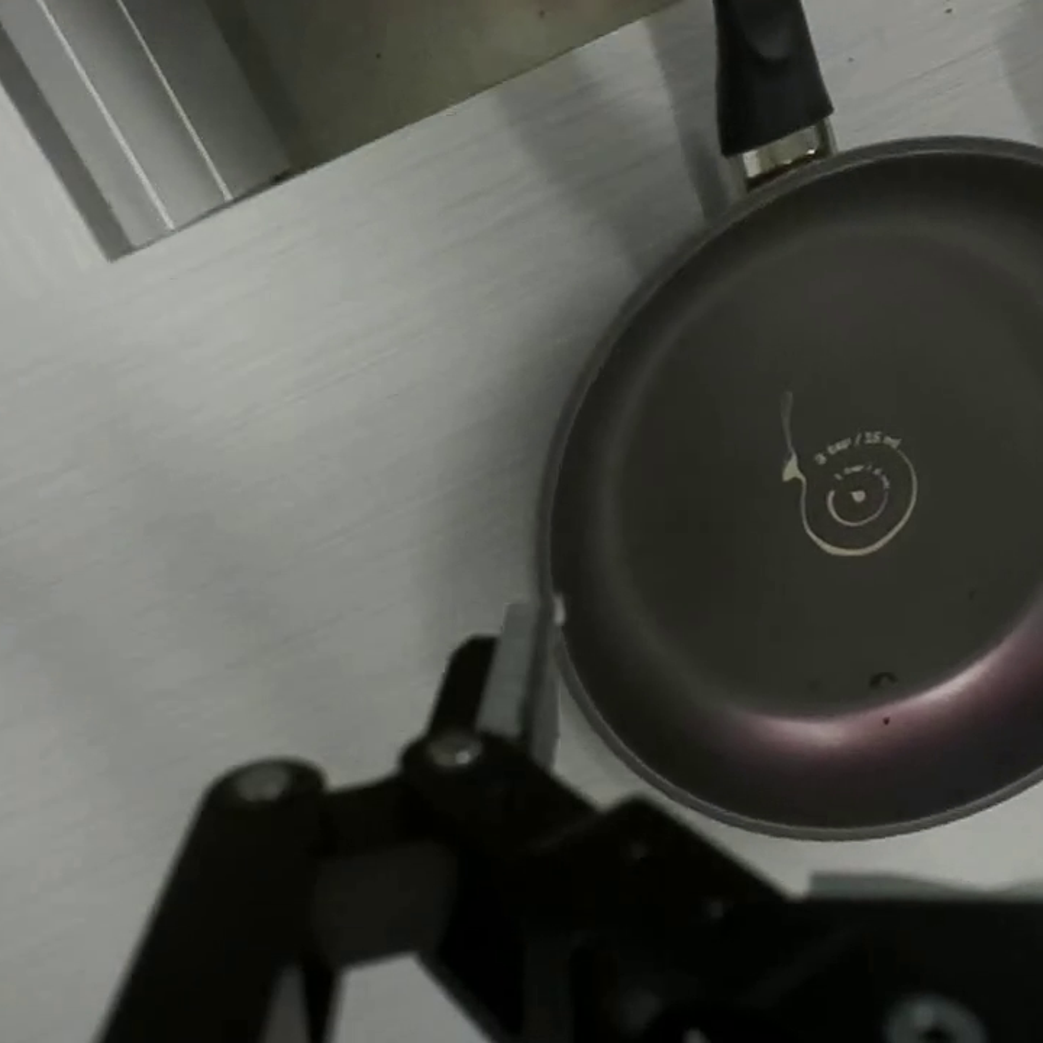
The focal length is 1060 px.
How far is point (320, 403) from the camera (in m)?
0.46
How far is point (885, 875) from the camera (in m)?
0.60
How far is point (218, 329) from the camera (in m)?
0.44
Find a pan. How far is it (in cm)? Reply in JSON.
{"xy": [895, 483], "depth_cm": 50.4}
